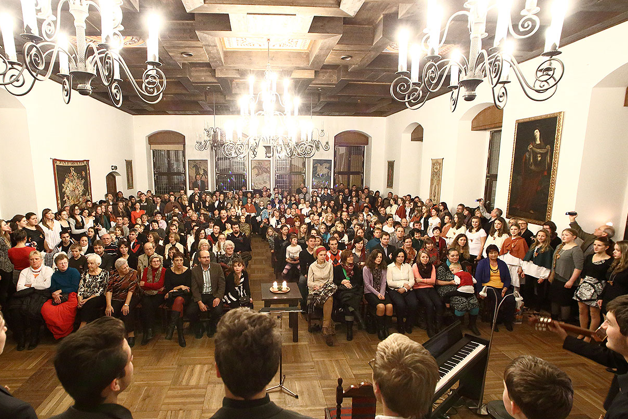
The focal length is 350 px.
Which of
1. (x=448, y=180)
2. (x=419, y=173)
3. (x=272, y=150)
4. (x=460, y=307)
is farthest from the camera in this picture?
(x=419, y=173)

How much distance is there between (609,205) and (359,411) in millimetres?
6141

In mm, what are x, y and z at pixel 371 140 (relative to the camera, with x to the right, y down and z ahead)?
(2333, -2849, 15254)

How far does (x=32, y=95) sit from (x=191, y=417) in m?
7.59

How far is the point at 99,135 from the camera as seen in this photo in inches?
412

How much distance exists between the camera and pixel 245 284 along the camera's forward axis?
542cm

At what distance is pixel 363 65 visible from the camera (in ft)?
23.2

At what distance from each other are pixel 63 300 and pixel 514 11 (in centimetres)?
732

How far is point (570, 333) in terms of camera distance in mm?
2346

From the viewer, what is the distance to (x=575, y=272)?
533 centimetres

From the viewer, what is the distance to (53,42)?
2.33 m

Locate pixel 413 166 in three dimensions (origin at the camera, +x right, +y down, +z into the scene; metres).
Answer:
(3.57, -1.52, 13.36)

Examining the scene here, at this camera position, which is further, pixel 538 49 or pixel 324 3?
pixel 538 49

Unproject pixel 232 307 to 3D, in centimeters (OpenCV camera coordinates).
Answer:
(-127, 150, 512)

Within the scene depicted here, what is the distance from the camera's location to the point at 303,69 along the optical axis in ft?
24.9

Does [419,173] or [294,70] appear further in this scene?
[419,173]

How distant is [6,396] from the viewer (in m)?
1.29

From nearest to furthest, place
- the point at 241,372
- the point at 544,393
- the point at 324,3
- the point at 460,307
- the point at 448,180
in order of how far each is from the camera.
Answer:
the point at 241,372
the point at 544,393
the point at 324,3
the point at 460,307
the point at 448,180

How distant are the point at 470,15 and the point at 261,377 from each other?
96.4 inches

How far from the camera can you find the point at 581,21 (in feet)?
18.1

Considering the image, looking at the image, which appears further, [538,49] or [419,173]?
[419,173]

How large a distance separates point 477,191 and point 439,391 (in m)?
8.21

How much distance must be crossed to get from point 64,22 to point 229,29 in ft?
7.81
